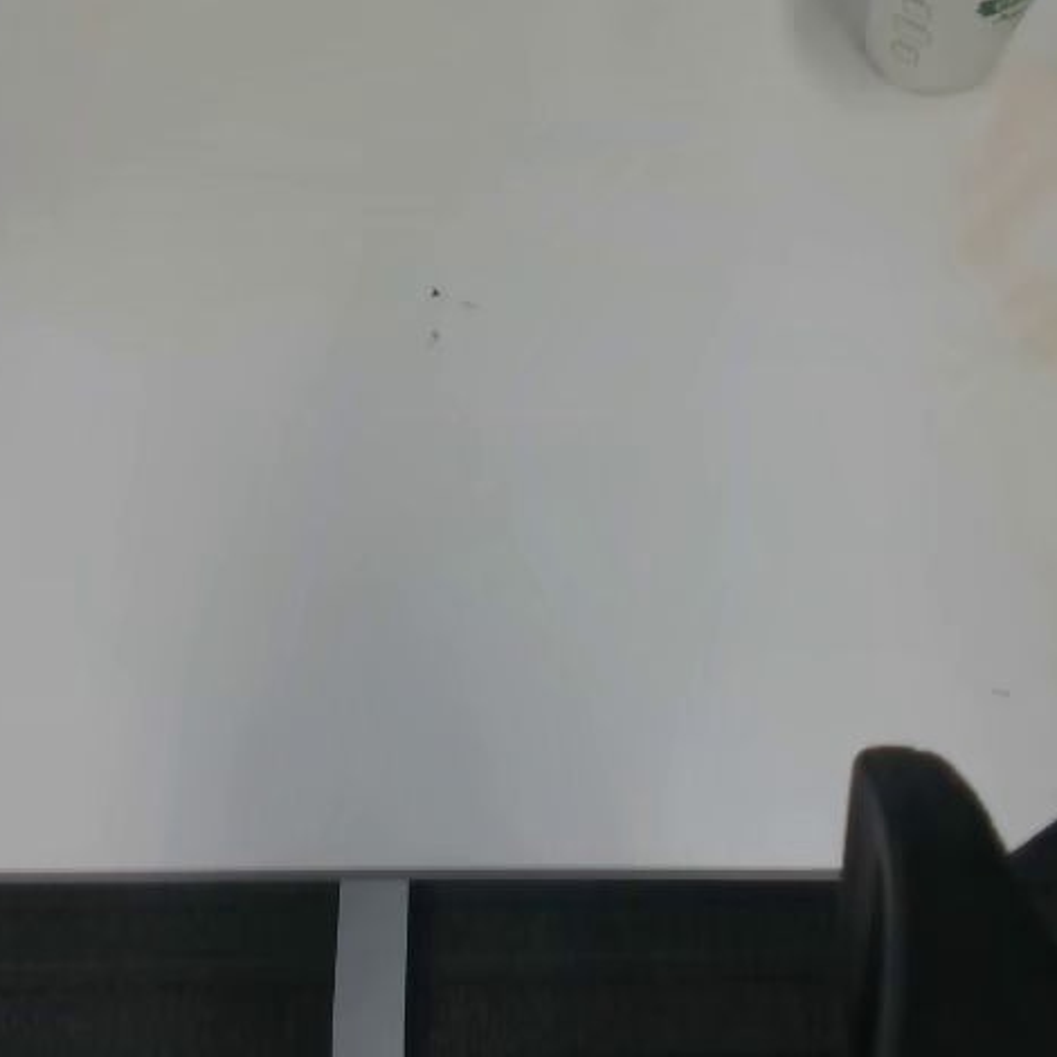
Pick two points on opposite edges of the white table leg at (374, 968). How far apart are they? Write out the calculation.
Actual size ≈ 6.9 cm
Edges: (337, 967), (406, 969)
Size in the image = √((406 − 337)² + (969 − 967)²) = 69 px
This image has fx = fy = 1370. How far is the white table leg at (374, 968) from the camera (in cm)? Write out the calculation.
Depth = focal length × actual size / size in the image = 1370 × 6.9 / 69 = 137.0 cm
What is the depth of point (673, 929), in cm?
138.2
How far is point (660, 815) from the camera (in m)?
0.472
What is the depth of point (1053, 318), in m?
0.560
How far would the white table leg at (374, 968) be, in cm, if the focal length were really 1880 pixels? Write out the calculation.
Depth = focal length × actual size / size in the image = 1880 × 6.9 / 69 = 188.0 cm
